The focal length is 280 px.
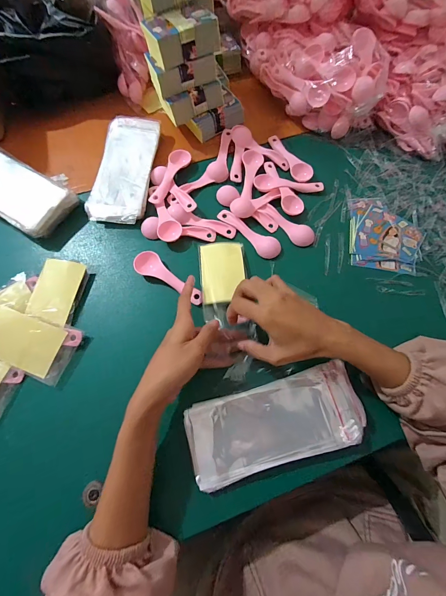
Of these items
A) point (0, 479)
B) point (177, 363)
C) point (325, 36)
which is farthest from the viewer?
point (325, 36)

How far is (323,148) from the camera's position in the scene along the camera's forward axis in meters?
0.461

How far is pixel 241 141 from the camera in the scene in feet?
1.498

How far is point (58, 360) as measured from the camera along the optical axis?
37.2 centimetres

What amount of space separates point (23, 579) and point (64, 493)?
0.071 metres

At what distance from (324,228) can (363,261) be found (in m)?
0.077

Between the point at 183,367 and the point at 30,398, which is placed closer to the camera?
the point at 183,367

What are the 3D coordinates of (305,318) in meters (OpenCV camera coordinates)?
(0.091, 0.020, 0.306)

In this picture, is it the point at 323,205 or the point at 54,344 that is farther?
the point at 323,205

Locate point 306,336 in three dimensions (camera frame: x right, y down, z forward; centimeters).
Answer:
(8.9, 3.8, 29.7)

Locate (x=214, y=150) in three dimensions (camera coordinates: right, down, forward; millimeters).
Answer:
(-14, -261, 472)

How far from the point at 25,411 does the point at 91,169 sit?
14.82 inches

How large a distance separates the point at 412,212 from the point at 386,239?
0.074 metres

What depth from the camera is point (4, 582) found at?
0.319 meters

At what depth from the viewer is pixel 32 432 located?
14.01 inches

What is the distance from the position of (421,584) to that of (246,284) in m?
0.293

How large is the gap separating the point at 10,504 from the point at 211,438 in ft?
0.741

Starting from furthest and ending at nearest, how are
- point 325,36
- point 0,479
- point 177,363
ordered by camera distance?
point 325,36, point 0,479, point 177,363

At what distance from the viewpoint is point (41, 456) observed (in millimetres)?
352

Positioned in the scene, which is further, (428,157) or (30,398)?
(428,157)

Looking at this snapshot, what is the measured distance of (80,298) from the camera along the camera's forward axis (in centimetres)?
39.9

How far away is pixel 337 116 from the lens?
0.444 metres

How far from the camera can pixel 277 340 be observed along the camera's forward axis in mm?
300
